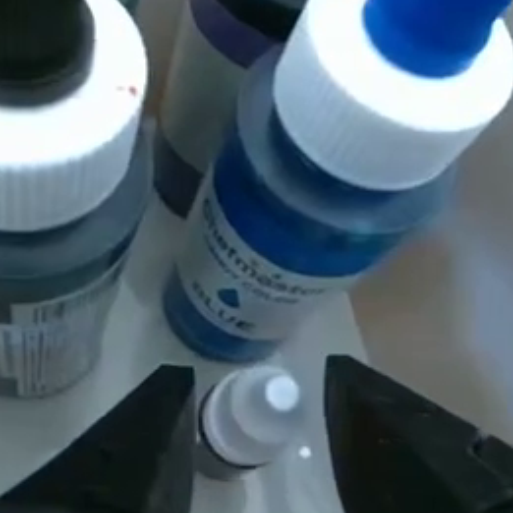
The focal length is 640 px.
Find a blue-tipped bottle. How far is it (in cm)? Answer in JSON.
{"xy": [364, 109], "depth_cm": 7.4}
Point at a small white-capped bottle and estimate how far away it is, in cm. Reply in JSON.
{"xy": [250, 421], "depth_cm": 11.9}
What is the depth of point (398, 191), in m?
0.09
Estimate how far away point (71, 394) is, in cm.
14.7
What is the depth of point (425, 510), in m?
0.07
